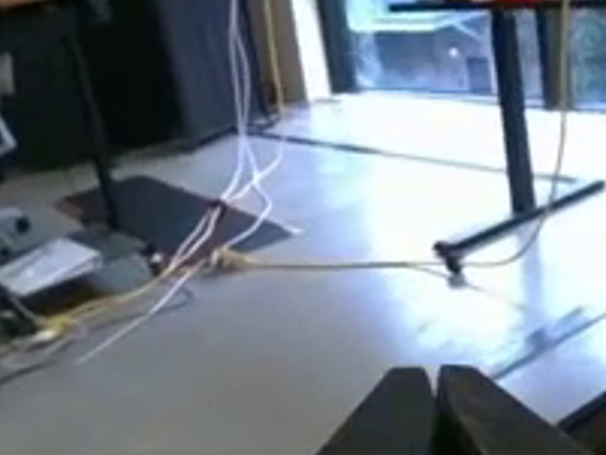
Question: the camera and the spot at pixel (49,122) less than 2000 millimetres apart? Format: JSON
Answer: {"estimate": false}

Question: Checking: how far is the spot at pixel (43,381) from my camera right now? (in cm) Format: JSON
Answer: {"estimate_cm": 266.7}

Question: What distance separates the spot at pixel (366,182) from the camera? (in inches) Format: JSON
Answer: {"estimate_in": 154.4}

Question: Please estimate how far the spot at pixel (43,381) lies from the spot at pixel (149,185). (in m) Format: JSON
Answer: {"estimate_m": 1.768}

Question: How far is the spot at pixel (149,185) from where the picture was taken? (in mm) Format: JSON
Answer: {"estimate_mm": 4328}

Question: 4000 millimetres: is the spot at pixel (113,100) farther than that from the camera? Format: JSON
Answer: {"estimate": true}

